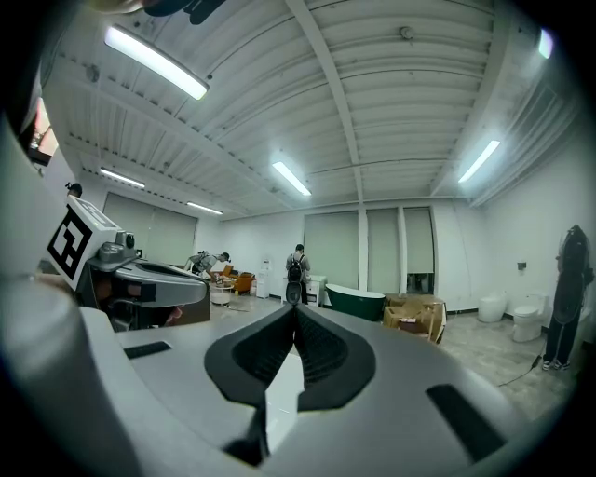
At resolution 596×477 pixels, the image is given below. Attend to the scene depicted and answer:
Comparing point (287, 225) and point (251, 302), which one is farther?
point (287, 225)

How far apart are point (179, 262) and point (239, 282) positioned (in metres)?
2.727

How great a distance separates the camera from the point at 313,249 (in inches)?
150.70

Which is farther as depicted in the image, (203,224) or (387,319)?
(203,224)

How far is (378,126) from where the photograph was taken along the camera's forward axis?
1350 millimetres

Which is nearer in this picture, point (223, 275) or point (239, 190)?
point (239, 190)

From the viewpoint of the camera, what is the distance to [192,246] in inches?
185.33

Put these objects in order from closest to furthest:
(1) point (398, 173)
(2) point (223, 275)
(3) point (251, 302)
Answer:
(1) point (398, 173) < (3) point (251, 302) < (2) point (223, 275)

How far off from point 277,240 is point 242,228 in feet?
5.426

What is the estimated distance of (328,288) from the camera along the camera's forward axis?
2.819 m

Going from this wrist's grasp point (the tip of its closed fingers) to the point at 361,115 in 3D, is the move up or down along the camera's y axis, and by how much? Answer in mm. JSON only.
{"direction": "up", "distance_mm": 1458}

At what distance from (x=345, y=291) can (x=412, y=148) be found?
2833 millimetres

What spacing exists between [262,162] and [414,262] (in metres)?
3.846

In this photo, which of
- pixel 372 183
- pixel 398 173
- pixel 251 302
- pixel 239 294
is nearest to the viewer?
pixel 398 173

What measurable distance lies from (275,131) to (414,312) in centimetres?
314.4

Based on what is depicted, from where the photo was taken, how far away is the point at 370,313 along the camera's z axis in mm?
2406

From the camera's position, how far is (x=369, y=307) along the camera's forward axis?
2408mm

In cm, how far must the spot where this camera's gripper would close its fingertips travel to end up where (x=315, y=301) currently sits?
326.8

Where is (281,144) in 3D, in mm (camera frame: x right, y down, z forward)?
(-247, -1350, 1863)

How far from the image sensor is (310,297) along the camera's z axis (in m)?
3.067

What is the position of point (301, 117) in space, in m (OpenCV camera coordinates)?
(0.034, -1.416, 1.394)

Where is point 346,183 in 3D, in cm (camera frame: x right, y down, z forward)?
(104.8, -112.6, 285.2)

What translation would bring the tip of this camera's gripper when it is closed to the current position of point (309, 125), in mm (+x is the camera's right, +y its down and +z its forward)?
(148, -1445, 1391)

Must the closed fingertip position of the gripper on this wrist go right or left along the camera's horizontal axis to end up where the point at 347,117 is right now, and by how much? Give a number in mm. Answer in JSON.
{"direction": "right", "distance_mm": 542}

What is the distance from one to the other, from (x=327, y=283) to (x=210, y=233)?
4877mm

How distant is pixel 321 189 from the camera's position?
3.192 metres

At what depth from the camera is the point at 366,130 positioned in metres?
1.461
